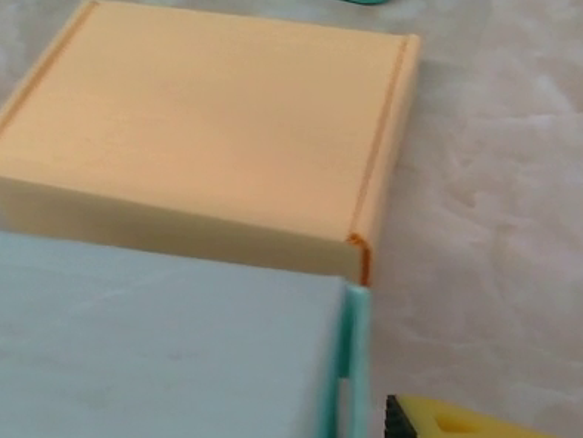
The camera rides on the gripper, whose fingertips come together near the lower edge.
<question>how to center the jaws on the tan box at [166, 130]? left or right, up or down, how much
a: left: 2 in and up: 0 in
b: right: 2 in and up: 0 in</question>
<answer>a: left: 2 in and up: 0 in</answer>
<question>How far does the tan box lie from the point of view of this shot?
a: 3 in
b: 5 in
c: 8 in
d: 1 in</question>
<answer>c: 8 in</answer>
